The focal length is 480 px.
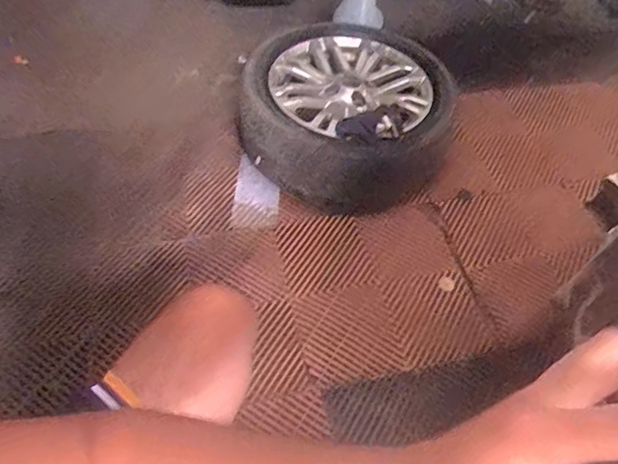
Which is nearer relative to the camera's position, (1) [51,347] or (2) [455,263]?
(1) [51,347]

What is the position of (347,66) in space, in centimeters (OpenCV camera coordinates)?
(10.2, -43.6, 127.3)

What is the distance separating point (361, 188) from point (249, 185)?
0.297 m

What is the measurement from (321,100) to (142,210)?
1.658 ft

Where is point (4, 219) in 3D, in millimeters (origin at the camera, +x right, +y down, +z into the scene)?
(-682, -28, 1081)

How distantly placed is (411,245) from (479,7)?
1.297 m

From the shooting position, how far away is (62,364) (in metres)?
0.928

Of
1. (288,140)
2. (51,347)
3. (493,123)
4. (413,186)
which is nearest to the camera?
(51,347)

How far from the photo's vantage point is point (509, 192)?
1.284 meters

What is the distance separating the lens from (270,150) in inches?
44.81

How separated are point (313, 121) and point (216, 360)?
667mm

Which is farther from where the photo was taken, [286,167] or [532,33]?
[532,33]

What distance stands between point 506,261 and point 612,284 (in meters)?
0.758

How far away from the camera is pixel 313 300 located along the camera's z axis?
1046 millimetres

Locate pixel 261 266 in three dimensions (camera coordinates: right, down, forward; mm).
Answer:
(-106, 78, 1079)

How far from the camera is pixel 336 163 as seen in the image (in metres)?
1.066

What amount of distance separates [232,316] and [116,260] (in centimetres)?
56.0

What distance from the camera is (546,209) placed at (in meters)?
1.247

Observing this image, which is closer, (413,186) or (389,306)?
(389,306)

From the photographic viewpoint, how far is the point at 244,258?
108.4 cm

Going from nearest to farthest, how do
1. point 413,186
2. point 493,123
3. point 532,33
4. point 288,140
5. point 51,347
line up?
point 51,347
point 288,140
point 413,186
point 493,123
point 532,33

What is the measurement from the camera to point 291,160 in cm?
111.7

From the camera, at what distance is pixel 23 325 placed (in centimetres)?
96.7
